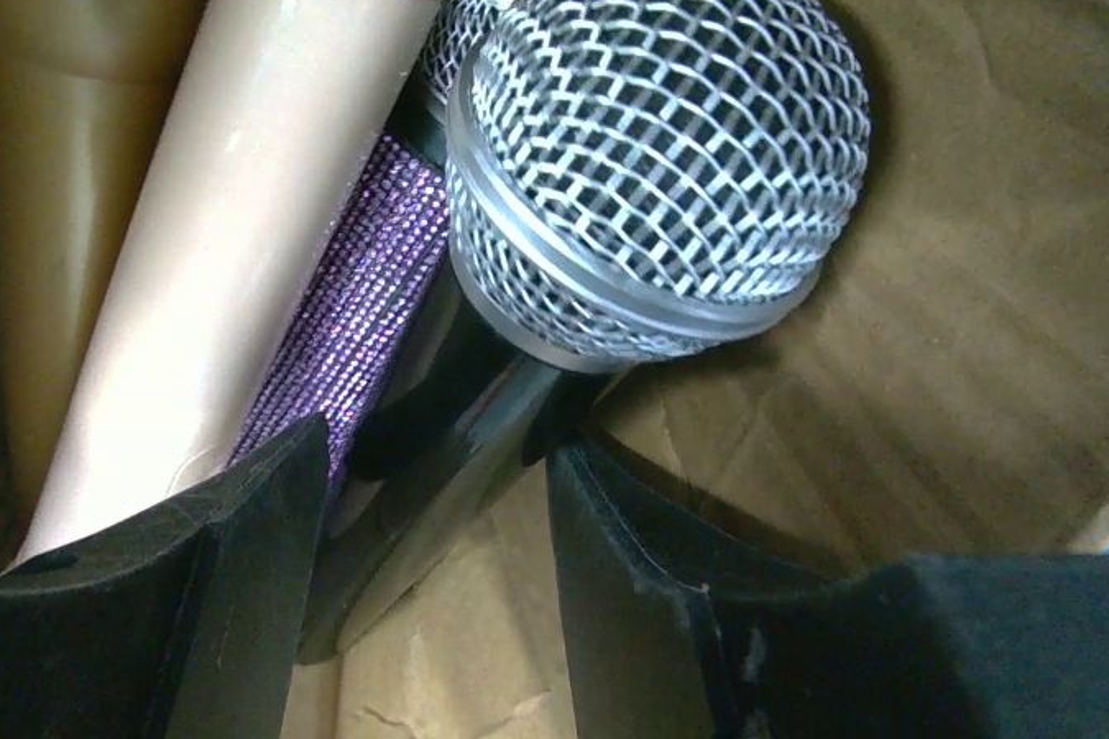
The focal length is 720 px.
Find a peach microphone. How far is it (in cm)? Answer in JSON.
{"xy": [319, 15], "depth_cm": 10.5}
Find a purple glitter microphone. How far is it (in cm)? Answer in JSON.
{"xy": [388, 245], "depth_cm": 13.9}
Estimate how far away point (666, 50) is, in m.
0.081
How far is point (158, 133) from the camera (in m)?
0.129
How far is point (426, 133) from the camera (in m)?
0.127
